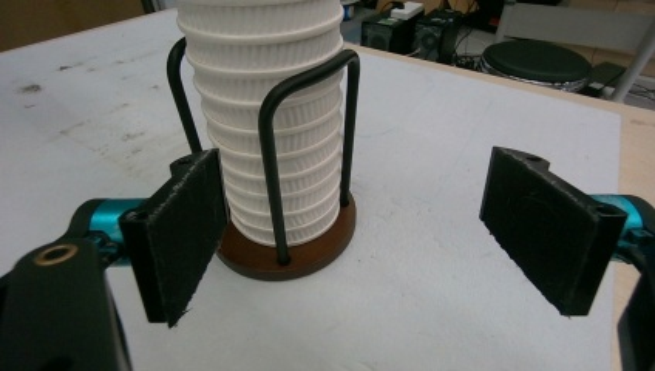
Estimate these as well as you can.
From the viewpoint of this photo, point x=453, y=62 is 1.877 m away.
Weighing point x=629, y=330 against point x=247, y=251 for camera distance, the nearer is point x=629, y=330.
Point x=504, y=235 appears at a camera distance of 0.098 m.
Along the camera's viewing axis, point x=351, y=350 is 0.179 m out.
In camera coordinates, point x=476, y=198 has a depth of 0.267 m.
